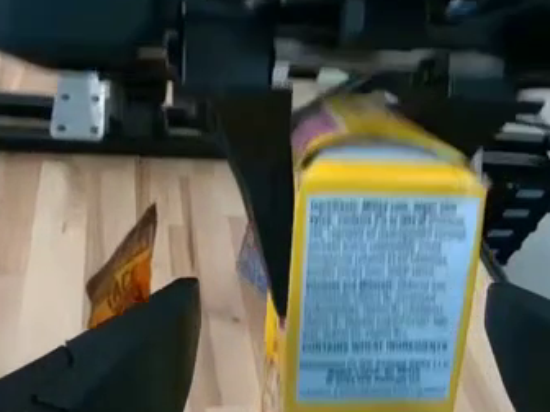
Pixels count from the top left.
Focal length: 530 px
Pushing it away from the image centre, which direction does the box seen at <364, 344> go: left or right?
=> Right
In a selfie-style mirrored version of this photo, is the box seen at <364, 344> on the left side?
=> Yes
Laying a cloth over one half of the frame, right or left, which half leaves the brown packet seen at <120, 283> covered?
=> Left
